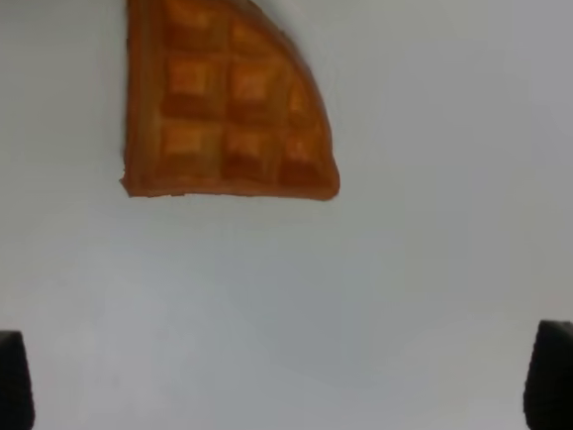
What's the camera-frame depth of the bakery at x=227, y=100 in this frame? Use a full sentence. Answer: Relative to the camera, the bakery at x=227, y=100 sits at a depth of 20.5cm.
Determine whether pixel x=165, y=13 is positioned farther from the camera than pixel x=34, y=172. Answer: no
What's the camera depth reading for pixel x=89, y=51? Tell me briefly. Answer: In this image, the depth of pixel x=89, y=51 is roughly 22.1cm.
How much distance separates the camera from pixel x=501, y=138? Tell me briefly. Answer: Measured from the camera, pixel x=501, y=138 is 27.6cm away.
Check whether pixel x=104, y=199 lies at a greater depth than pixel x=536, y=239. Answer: no
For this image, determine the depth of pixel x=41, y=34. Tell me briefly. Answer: The camera is separated from pixel x=41, y=34 by 21.5cm.
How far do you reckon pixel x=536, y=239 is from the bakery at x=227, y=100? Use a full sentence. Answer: Pixel x=536, y=239 and the bakery at x=227, y=100 sit about 17.7cm from each other.
